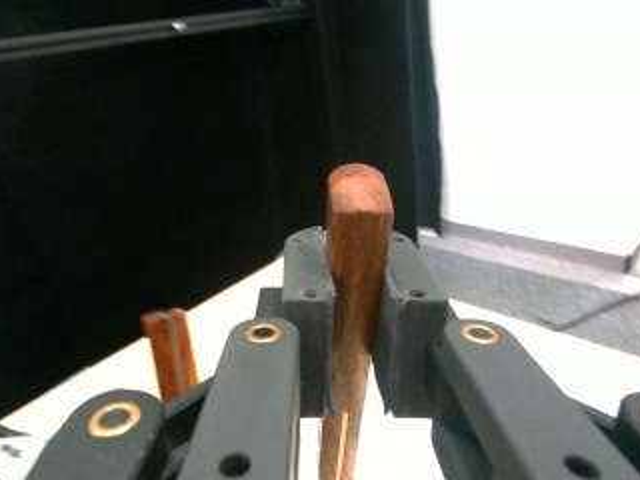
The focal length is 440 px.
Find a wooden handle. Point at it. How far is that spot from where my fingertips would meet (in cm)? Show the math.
Where the fingertips would meet: pixel (341, 265), depth ~ 11.2 cm
Wooden handle: pixel (165, 325), depth ~ 25.0 cm
Ahead = object depth - fingertip depth = 25.0 - 11.2 = 13.8 cm
Right of the fingertips ~ -9.1 cm
Down from the fingertips ~ 4.3 cm
Straight-line distance = sqrt(ahead**2 + right**2 + down**2) = sqrt(13.8**2 + (-9.1)**2 + 4.3**2) = 17.1 cm
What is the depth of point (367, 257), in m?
0.081
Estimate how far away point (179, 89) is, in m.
1.165
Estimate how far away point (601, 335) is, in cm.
131.4
